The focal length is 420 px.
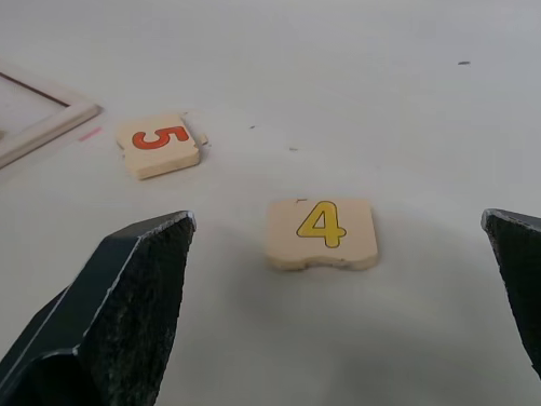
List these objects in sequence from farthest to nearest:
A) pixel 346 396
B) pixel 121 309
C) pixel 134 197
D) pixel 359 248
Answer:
pixel 134 197 > pixel 359 248 > pixel 346 396 > pixel 121 309

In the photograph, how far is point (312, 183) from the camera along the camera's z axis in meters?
0.15

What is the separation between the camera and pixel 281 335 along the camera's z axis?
4.43 inches

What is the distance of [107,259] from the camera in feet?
0.23

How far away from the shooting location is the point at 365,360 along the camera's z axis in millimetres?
106

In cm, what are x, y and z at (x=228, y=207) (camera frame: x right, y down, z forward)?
(-1.4, 0.2, 14.8)

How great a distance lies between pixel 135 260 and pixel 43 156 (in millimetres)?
125

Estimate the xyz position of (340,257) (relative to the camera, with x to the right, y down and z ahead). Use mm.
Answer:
(21, 16, 127)

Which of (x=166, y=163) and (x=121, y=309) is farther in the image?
(x=166, y=163)

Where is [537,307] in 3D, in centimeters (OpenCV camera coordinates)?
(5.0, 2.0, 7.6)

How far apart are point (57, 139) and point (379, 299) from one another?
0.14 metres

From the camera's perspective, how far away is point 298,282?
0.12 meters

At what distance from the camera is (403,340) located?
0.11 metres

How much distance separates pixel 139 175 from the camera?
15.9cm

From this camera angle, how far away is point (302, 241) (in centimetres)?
13.3

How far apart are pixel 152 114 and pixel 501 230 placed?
15.2 centimetres

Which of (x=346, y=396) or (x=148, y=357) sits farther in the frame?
(x=346, y=396)

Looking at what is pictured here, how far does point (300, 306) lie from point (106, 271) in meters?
0.07

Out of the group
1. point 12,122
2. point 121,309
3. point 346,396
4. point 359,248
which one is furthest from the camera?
point 12,122

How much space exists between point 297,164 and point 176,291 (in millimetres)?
85

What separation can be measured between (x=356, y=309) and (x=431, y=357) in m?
0.02

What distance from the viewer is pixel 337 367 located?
10.6 centimetres

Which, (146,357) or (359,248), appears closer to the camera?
(146,357)
